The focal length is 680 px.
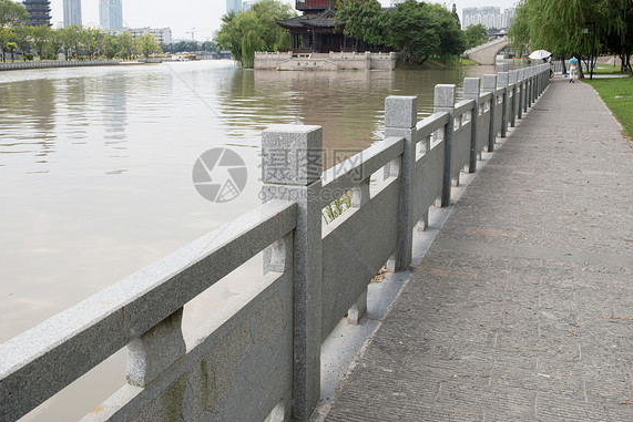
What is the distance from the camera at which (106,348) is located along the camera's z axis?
169cm

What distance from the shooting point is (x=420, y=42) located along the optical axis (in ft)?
228

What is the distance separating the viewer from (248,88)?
43.9 metres

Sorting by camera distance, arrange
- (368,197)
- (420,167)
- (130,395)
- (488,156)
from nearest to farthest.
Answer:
(130,395) < (368,197) < (420,167) < (488,156)

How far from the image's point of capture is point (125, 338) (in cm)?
177

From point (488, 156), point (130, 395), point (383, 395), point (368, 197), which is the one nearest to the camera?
point (130, 395)

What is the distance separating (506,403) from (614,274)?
7.91ft

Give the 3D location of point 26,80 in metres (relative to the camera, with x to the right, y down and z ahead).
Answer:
(-23.66, -10.64, 53.81)

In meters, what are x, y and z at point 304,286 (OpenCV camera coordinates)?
(-0.06, 0.33, 3.03)

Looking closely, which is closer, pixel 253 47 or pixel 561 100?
pixel 561 100

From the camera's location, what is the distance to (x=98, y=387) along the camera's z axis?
5396mm

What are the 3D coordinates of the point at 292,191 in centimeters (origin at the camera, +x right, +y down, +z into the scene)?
(-10, -9, 289)

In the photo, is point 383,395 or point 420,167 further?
point 420,167

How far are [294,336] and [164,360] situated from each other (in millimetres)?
1151

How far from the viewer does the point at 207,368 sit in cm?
231

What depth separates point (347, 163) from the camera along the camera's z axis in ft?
12.3

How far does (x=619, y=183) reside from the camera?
9008 millimetres

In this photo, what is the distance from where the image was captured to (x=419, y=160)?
572cm

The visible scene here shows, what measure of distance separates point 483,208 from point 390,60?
64.1 metres

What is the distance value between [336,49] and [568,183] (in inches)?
2754

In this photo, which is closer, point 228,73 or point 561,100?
point 561,100

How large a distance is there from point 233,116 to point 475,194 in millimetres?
18169

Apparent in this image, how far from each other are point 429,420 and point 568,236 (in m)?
3.69
